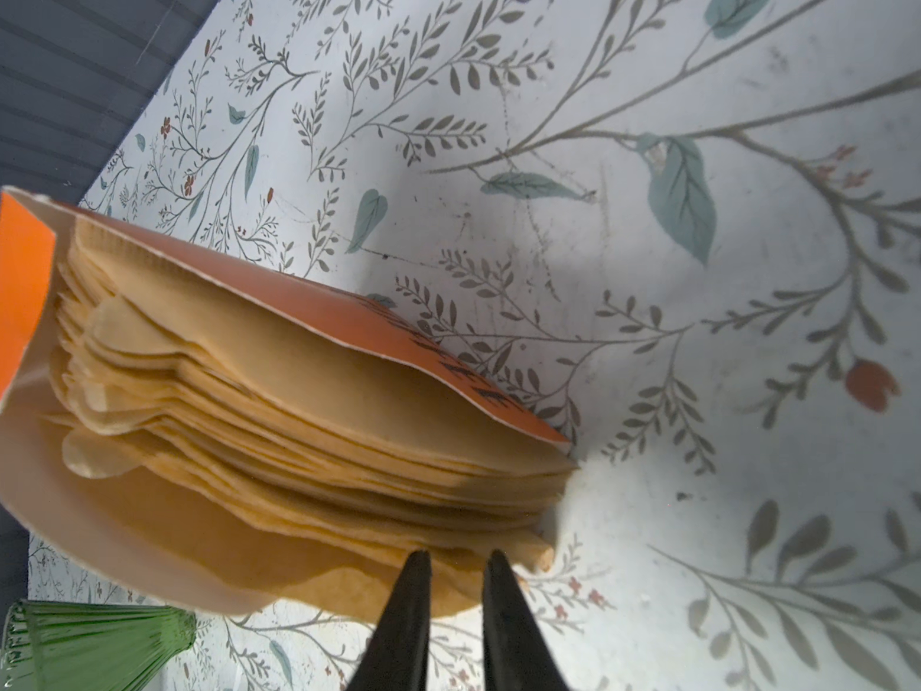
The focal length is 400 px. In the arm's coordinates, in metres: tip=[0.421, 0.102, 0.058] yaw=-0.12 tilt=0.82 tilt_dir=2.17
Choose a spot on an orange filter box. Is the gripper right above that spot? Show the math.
Orange filter box: at (8, 308)
Going straight down, the gripper lands at: (473, 559)
Gap right in the picture ~ -0.086 m
Gap up in the picture ~ 0.060 m
Picture right, in the arm's axes = (cos(yaw), sin(yaw)) = (cos(-0.12), sin(-0.12)) = (0.993, -0.120)
Picture up, in the arm's axes = (-sin(yaw), cos(yaw)) = (0.120, 0.993)
Move = gap right * picture right + gap up * picture up = -0.086 * (0.993, -0.120) + 0.060 * (0.120, 0.993) = (-0.078, 0.070) m
Goal = tip + move = (0.421, 0.102) + (-0.078, 0.070) = (0.343, 0.172) m
Length of the move = sqrt((-0.078)**2 + 0.070**2) = 0.105 m
Lined up (within 0.02 m)? 0.105 >= 0.02, so no
